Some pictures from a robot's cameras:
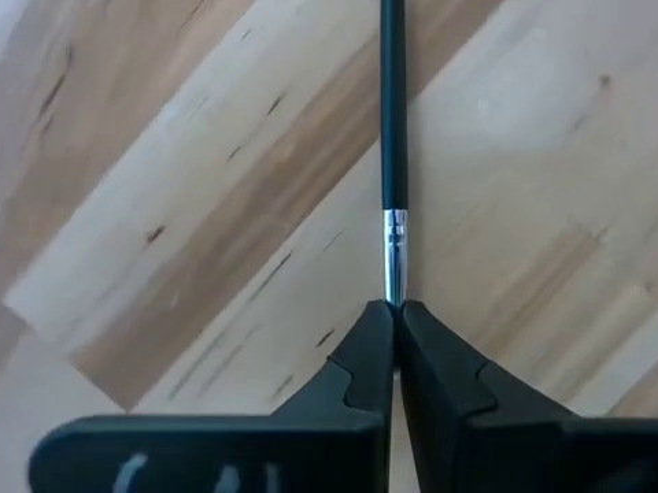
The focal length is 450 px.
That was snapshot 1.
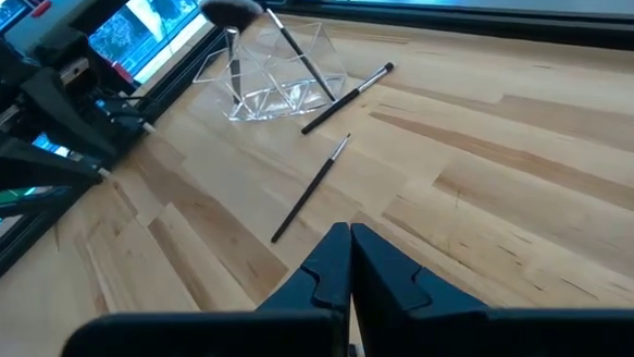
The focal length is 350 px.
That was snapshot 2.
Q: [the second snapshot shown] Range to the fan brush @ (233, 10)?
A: 41.8 cm
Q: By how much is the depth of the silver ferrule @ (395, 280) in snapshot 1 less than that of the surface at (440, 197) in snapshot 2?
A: 20.8 cm
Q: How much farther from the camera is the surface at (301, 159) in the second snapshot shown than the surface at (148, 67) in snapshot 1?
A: 31.2 cm
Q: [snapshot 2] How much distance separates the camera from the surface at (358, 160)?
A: 36.1 cm
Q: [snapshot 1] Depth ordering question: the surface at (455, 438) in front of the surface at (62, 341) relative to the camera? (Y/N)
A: Y
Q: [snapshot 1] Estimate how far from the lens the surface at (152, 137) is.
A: 9.1 cm
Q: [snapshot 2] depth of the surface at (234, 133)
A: 49.4 cm
